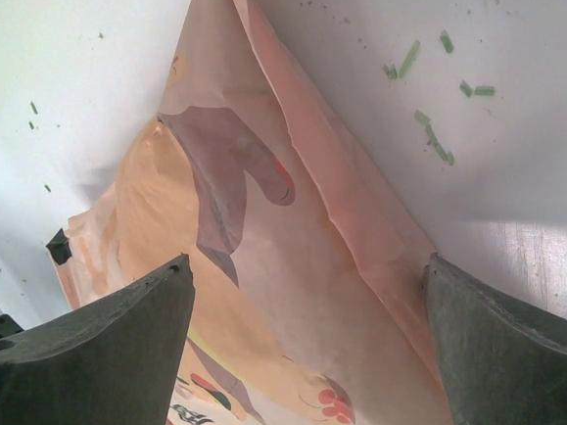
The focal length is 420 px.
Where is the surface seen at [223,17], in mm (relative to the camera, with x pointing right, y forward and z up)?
(-20, 148, 68)

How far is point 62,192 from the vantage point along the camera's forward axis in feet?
1.177

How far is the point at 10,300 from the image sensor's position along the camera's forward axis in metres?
0.664

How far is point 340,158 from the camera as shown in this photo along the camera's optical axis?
0.495 ft

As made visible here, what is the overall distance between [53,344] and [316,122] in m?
0.105

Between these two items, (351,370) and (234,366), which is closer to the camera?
(351,370)

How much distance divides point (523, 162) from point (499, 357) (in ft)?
0.231

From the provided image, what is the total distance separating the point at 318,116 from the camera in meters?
0.151

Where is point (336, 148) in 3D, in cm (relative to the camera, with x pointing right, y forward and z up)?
(1.9, 15.1, 2.3)

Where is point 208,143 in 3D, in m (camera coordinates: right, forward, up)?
(-0.028, 0.161, 0.026)

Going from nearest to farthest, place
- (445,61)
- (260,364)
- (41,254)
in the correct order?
(445,61)
(260,364)
(41,254)

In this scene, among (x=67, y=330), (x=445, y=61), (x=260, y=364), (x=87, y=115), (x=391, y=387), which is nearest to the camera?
(x=67, y=330)

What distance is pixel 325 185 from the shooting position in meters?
0.147

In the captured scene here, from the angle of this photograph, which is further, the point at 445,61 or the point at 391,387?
the point at 391,387

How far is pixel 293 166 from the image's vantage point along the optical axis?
0.150 metres

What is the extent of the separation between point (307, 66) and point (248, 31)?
28 millimetres

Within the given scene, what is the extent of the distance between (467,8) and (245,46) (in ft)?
0.238

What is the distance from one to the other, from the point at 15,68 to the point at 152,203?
0.657 feet

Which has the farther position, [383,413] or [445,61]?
[383,413]

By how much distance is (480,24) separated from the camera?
0.392 feet

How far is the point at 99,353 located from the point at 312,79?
121 millimetres

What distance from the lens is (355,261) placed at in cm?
14.7

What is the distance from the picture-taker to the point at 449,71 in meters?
0.130
